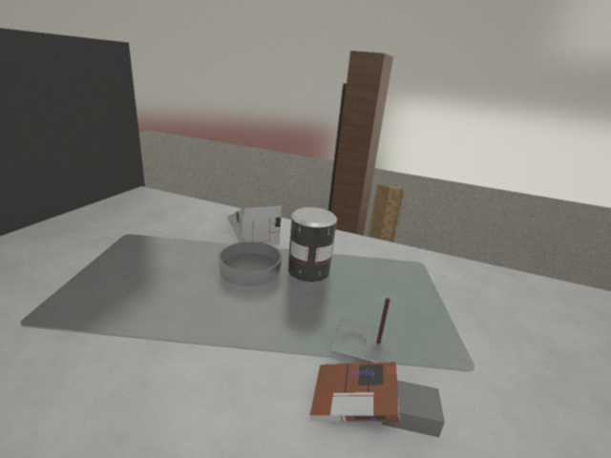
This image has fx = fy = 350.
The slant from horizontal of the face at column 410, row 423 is 90 deg.
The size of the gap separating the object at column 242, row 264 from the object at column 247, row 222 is 25 mm.
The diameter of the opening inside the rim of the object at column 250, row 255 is 100 mm.
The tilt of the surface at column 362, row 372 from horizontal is 18 deg.
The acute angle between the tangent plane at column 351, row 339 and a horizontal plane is 1 deg.
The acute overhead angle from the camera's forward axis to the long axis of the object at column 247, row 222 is 24 deg.
